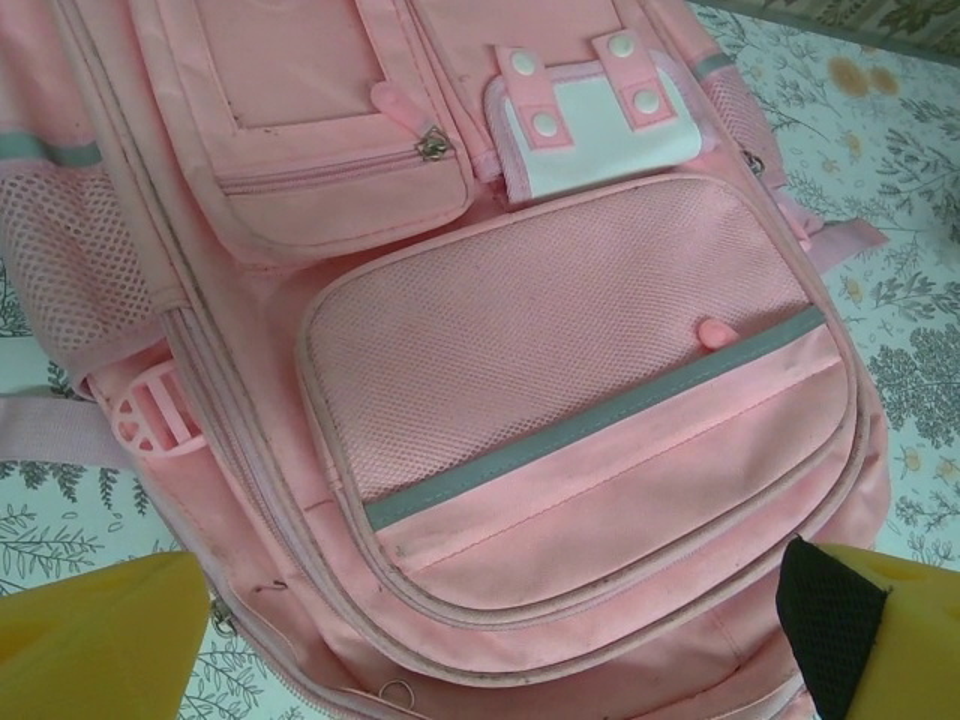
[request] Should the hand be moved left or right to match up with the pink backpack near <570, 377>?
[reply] Right.
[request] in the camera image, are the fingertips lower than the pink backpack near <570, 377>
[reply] Yes.
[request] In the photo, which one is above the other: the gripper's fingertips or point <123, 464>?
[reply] Point <123, 464>.
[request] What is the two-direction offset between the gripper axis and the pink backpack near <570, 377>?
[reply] Right by 0.032 metres and down by 0.035 metres.
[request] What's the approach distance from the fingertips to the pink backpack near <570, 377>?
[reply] 0.136 metres.
